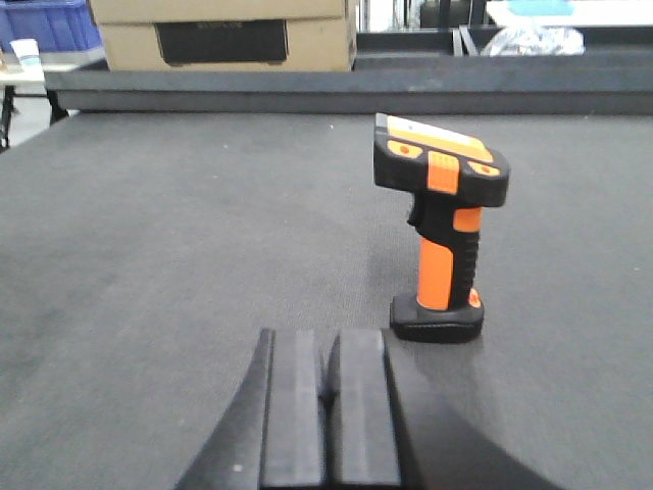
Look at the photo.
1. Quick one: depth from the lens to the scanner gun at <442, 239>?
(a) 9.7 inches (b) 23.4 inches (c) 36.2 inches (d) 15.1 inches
d
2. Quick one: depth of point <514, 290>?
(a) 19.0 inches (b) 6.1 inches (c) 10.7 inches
a
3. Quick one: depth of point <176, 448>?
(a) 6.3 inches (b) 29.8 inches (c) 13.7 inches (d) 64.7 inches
c
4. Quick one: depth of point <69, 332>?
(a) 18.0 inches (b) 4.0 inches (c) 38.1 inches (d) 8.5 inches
a
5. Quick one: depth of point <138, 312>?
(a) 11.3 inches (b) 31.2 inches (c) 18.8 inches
c
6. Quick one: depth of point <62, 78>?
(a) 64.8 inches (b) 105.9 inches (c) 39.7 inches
c
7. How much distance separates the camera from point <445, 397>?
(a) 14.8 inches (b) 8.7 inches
a
